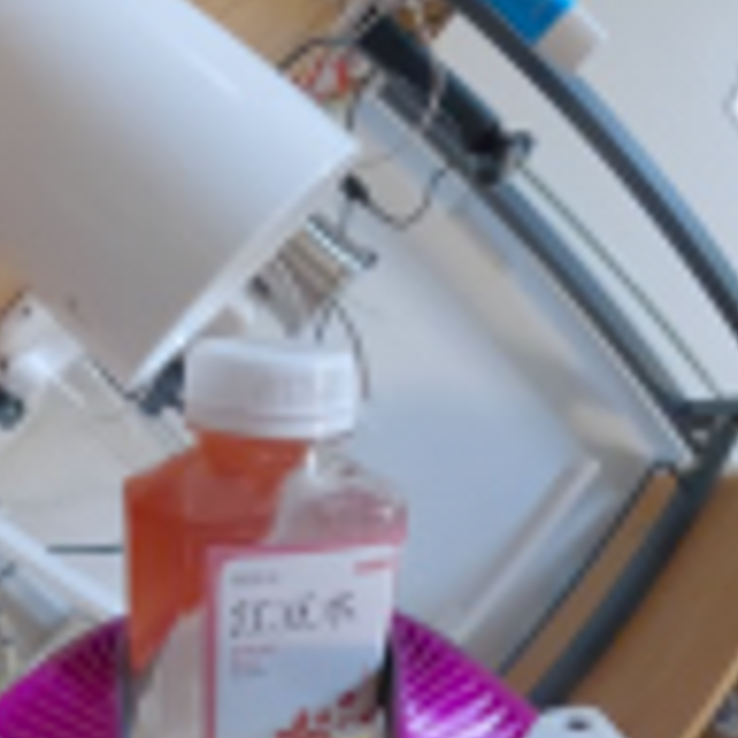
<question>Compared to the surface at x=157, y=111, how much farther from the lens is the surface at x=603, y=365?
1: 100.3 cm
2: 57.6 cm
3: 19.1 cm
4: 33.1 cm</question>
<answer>2: 57.6 cm</answer>
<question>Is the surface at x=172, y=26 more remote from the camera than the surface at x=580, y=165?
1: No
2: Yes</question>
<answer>1: No</answer>
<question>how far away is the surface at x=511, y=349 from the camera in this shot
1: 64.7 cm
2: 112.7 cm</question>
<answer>1: 64.7 cm</answer>
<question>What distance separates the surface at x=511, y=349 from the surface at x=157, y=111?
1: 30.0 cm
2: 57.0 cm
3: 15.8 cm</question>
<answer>2: 57.0 cm</answer>
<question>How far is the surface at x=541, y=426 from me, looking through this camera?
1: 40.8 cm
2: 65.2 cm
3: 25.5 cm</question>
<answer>2: 65.2 cm</answer>
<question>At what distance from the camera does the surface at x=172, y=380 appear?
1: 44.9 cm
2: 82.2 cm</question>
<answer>1: 44.9 cm</answer>
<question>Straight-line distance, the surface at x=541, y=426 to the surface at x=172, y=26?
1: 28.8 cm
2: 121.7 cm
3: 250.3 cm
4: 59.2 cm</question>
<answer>4: 59.2 cm</answer>
